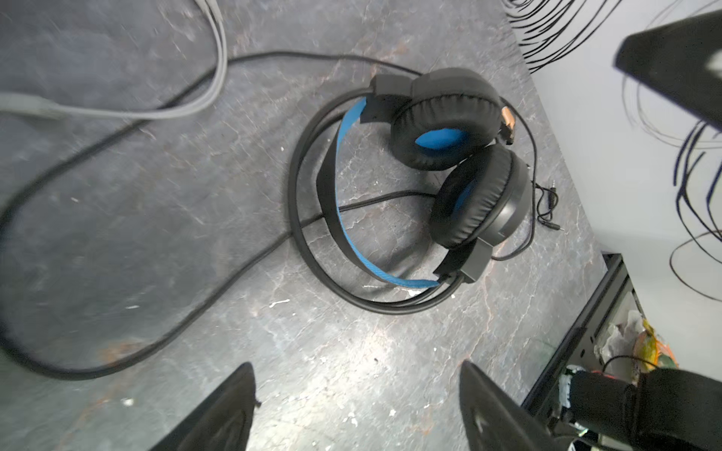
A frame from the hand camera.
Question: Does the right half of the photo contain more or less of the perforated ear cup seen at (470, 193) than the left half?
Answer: more

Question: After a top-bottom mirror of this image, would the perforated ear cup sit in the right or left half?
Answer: right

